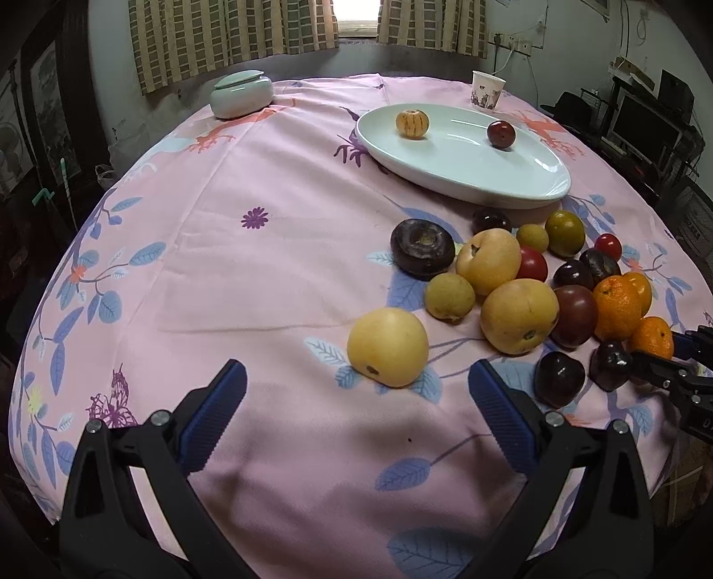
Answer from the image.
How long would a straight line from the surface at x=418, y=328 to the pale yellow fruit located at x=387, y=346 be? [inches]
That's roughly 0.7 in.
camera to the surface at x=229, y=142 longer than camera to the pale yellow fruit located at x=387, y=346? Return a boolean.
True
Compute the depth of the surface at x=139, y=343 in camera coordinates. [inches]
That's 5.5 in.
